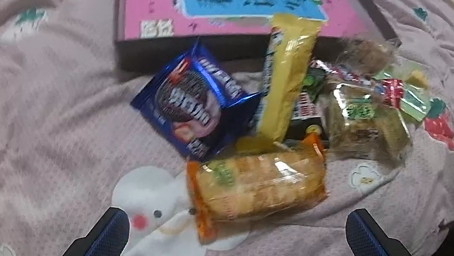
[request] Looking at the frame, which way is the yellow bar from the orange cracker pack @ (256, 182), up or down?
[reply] up
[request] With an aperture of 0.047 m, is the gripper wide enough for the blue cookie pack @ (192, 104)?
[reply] no
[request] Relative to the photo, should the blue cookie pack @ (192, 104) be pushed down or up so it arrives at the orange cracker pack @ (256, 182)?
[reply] down
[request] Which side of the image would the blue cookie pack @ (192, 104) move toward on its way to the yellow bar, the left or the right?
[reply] right
